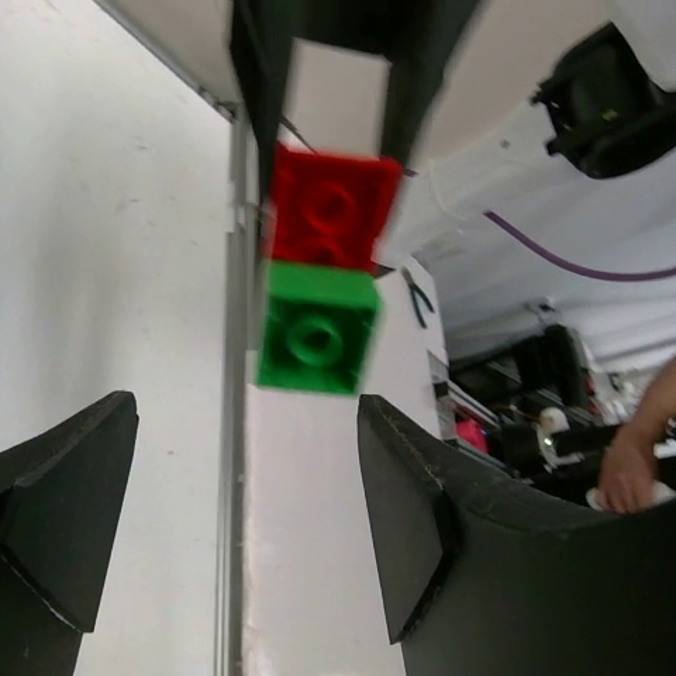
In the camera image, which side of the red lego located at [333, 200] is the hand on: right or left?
left
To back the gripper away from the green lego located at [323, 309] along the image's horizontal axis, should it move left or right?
left
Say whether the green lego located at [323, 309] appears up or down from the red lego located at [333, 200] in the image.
down
